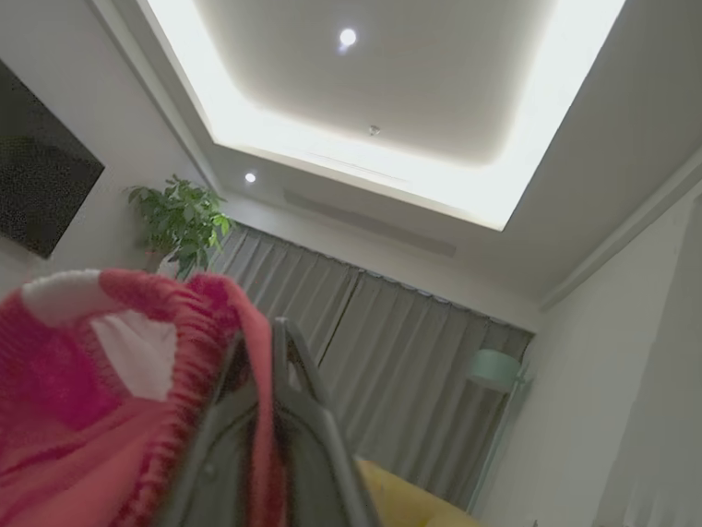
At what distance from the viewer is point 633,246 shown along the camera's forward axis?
2485mm

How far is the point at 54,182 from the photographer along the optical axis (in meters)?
2.37

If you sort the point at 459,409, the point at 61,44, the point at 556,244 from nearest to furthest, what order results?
the point at 61,44
the point at 556,244
the point at 459,409

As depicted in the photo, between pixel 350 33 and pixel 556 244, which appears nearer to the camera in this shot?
pixel 350 33

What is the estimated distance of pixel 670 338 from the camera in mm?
1756

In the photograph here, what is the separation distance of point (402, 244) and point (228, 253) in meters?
1.54

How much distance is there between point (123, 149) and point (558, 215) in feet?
9.07

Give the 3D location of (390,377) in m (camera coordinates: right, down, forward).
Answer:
(0.302, 0.895, 3.610)

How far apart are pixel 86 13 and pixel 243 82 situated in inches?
40.63

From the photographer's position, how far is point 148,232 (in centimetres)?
343.6

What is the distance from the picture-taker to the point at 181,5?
266.3 cm

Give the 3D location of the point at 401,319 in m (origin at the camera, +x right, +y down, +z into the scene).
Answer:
(0.396, 0.459, 3.787)

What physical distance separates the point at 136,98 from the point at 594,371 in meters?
3.02

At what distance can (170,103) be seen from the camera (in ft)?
10.35

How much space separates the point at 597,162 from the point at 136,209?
2.89m

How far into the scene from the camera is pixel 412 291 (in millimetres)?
3877

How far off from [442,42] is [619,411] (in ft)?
5.53

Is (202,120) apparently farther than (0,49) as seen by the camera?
Yes

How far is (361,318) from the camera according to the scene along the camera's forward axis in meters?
3.80

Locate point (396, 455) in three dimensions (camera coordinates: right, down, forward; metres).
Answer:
(0.333, 1.425, 3.393)

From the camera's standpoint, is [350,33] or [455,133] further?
[455,133]

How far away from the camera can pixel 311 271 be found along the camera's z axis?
398.6 centimetres

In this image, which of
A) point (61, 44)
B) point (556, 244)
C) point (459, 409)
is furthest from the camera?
point (459, 409)
